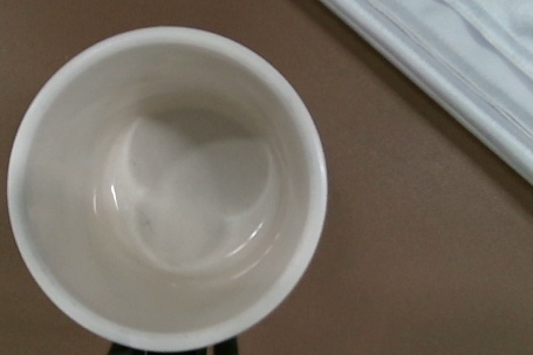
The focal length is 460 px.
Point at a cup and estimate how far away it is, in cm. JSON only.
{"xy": [166, 178], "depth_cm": 20.7}
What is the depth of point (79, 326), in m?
0.21
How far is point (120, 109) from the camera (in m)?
0.19
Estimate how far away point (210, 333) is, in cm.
12.5
